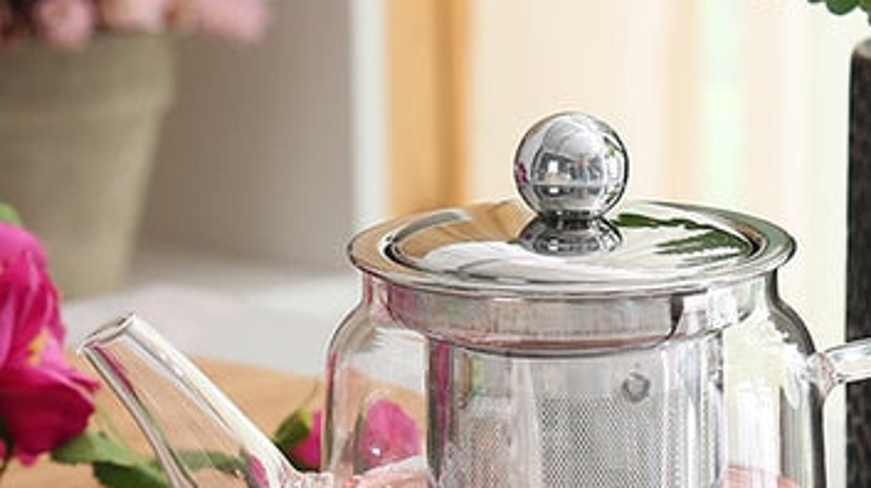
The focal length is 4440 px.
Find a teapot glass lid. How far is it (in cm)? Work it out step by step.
Location: (568, 232)
Edges: (356, 237), (785, 232)
Size in the image = √((785 - 356)² + (237 - 232)²) = 429 px
Real size ≈ 7.8 cm
Distance = focal length × real size / size in the image = 4440 × 7.8 / 429 = 80.7 cm
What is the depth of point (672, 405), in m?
0.800
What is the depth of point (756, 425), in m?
0.815
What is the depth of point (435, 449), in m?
0.811
